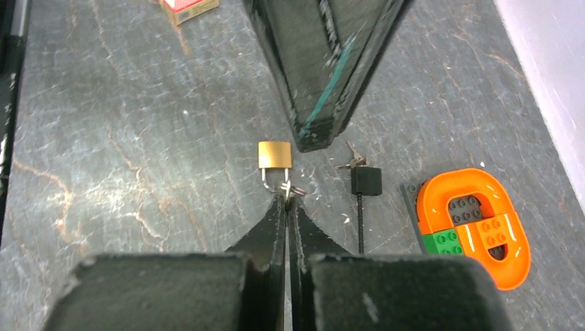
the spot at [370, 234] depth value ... 34 centimeters
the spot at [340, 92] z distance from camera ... 11 centimeters
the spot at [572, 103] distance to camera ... 46 centimeters
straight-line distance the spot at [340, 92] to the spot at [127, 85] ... 31 centimeters
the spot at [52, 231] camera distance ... 27 centimeters
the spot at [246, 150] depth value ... 34 centimeters
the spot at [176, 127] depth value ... 33 centimeters
